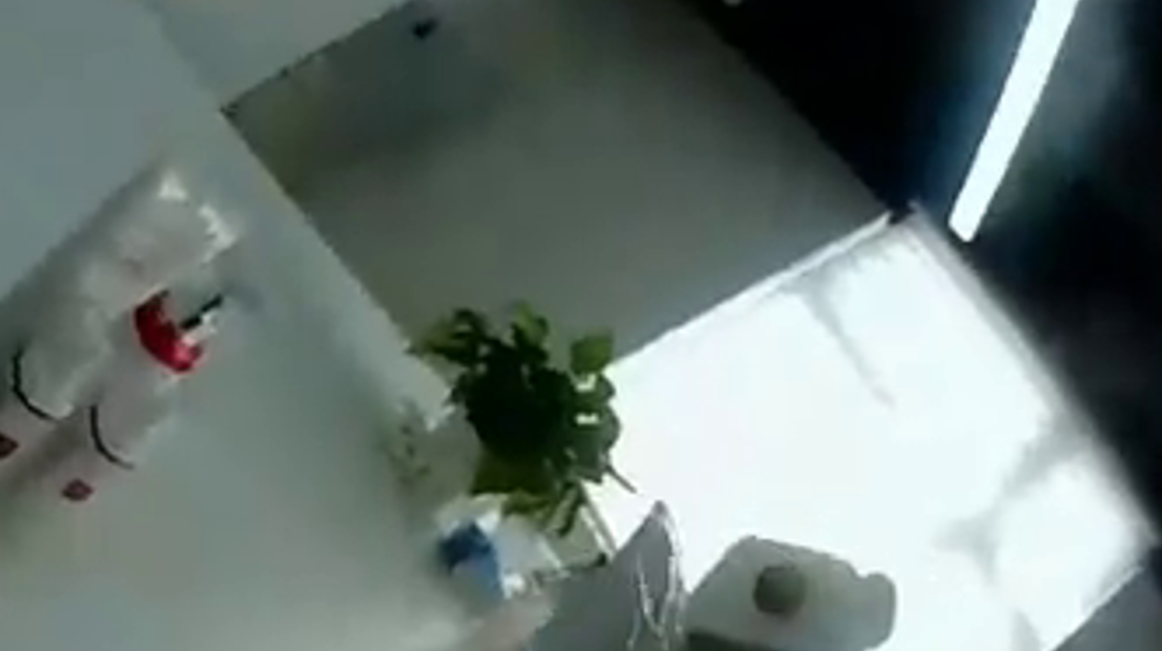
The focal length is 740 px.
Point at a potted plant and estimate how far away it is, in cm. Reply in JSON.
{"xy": [530, 397], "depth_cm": 110.2}
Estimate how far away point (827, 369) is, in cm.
262.6
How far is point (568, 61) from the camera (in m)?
3.143
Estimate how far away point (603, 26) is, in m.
3.217
